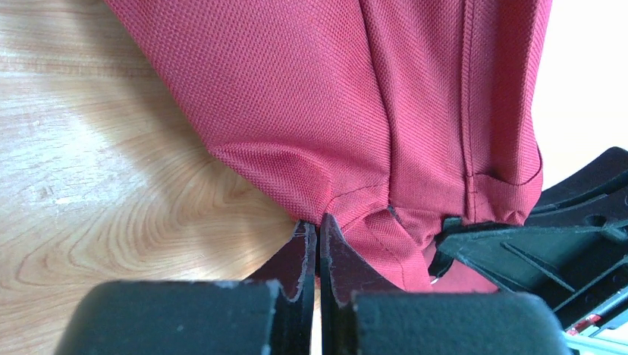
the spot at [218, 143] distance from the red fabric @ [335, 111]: 48 mm
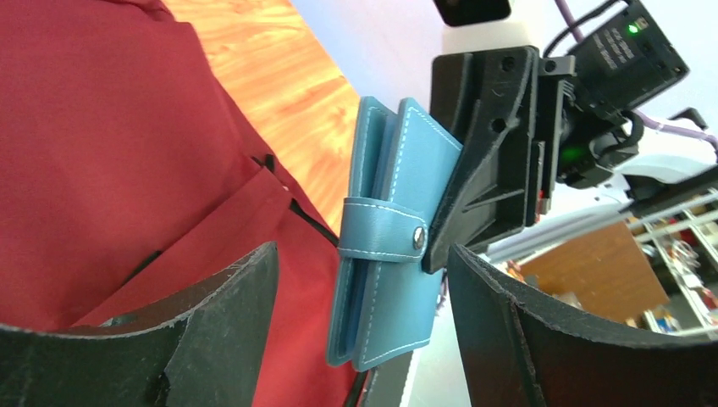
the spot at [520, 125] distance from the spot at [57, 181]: 249 mm
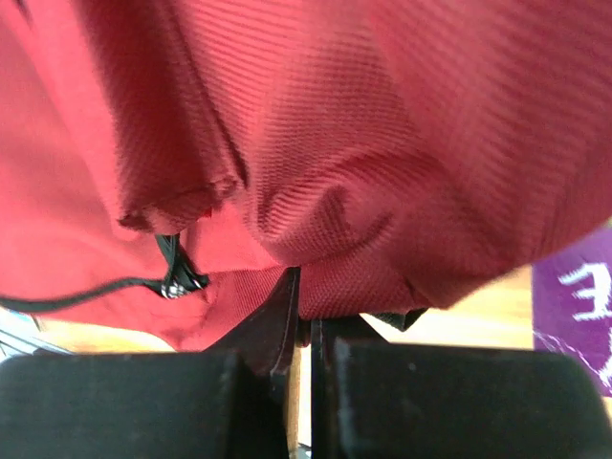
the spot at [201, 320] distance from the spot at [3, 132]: 174 mm
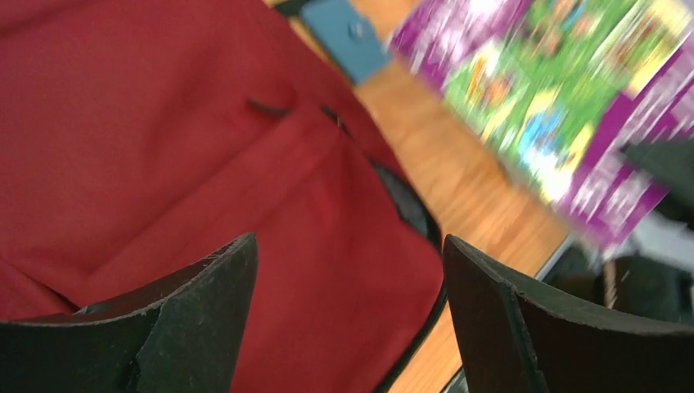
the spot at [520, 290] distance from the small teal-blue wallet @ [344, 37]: 394 mm
